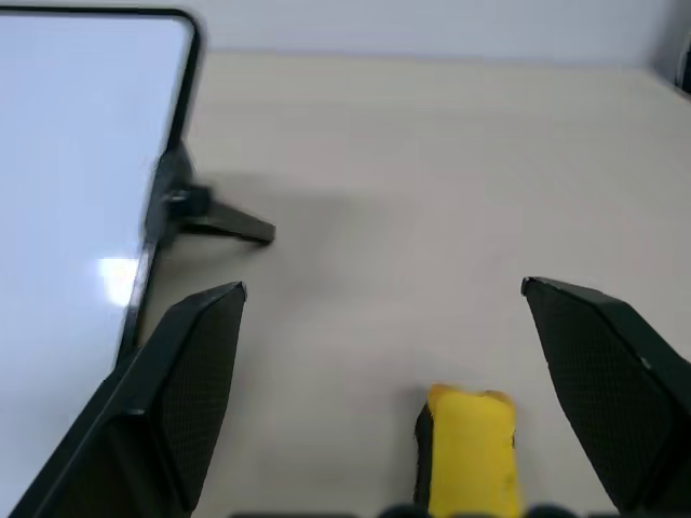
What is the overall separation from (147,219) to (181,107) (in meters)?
0.052

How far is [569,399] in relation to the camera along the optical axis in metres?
0.084

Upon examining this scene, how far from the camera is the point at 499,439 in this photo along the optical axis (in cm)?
16.6

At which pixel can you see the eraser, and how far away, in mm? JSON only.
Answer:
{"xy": [471, 448], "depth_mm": 164}

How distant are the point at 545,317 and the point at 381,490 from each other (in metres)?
0.124

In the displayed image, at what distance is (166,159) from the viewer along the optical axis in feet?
0.566

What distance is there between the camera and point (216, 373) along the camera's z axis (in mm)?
81

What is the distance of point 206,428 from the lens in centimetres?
7.6

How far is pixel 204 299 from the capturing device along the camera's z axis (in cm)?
8.2

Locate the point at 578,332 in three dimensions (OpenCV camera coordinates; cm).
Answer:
(4.5, 1.4, 8.0)

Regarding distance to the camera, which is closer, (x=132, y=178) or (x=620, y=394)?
(x=620, y=394)

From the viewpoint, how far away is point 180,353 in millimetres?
67

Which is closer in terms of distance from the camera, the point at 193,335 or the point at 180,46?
the point at 193,335

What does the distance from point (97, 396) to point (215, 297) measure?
2.8 cm

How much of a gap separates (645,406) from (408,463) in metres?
0.141

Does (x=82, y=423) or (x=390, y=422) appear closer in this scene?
(x=82, y=423)

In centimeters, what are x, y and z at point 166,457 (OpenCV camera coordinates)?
(-2.6, 2.9, 6.2)

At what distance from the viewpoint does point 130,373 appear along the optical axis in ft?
0.209
